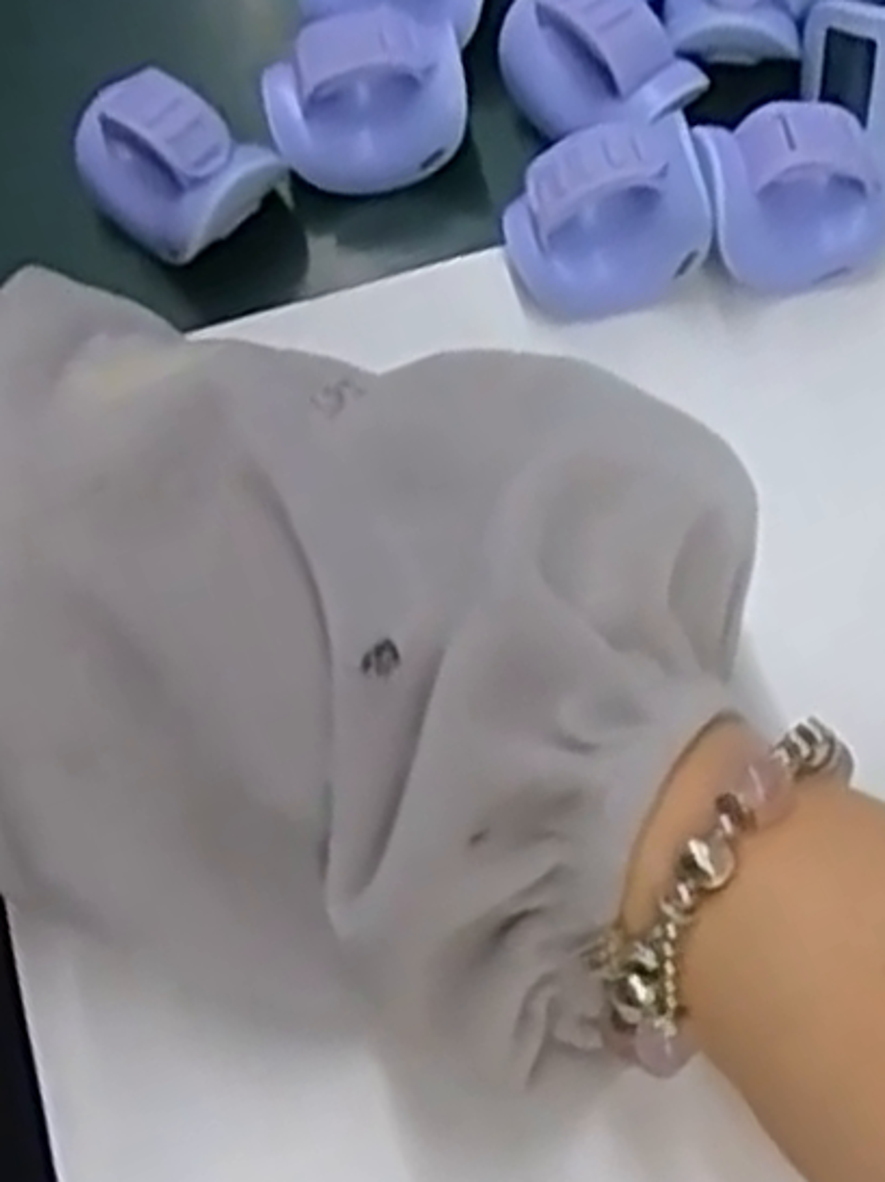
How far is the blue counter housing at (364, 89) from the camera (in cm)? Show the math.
Opposite edges: (261, 97), (467, 97)
True size: about 4.2 cm
Apparent size = 467 - 261 = 206 px
Focal length: about 1540 px
Depth = focal length * true size / apparent size = 1540 * 4.2 / 206 = 31.4 cm
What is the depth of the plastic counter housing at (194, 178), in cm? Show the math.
Opposite edges: (86, 106), (239, 225)
True size: about 3.9 cm
Apparent size = sqrt((239 - 86)^2 + (225 - 106)^2) = 194 px
Depth = focal length * true size / apparent size = 1540 * 3.9 / 194 = 31.0 cm
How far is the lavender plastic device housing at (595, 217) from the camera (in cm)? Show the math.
Opposite edges: (502, 219), (714, 219)
True size: about 4.2 cm
Apparent size = 714 - 502 = 212 px
Depth = focal length * true size / apparent size = 1540 * 4.2 / 212 = 30.5 cm
